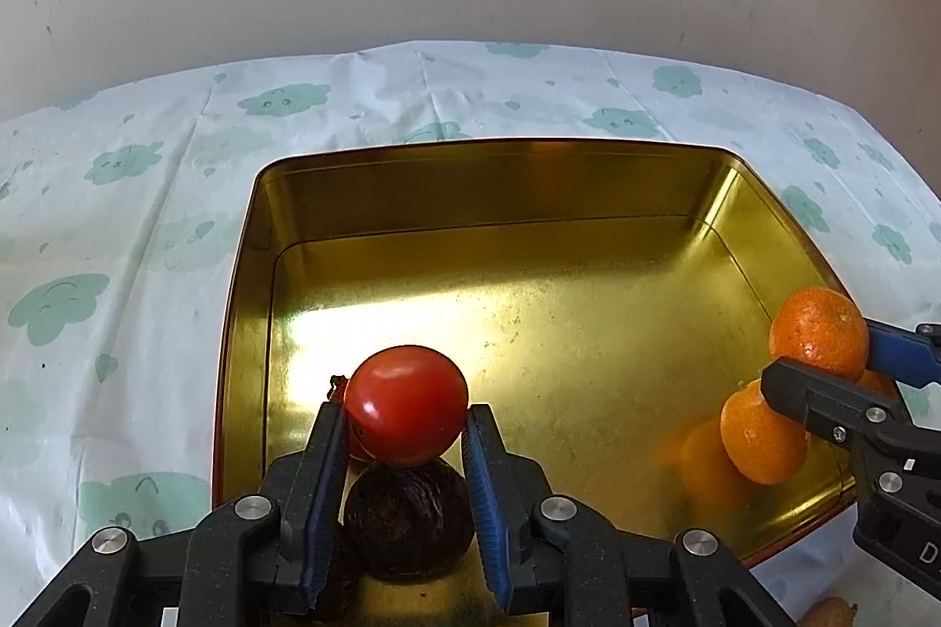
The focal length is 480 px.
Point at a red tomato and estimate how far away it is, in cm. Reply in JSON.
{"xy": [406, 399], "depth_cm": 10.8}
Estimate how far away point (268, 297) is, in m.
0.189
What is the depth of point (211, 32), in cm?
45.4
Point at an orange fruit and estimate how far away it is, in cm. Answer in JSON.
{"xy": [810, 315], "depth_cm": 12.1}
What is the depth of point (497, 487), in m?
0.082
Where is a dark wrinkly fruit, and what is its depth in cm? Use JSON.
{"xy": [406, 519], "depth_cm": 12.0}
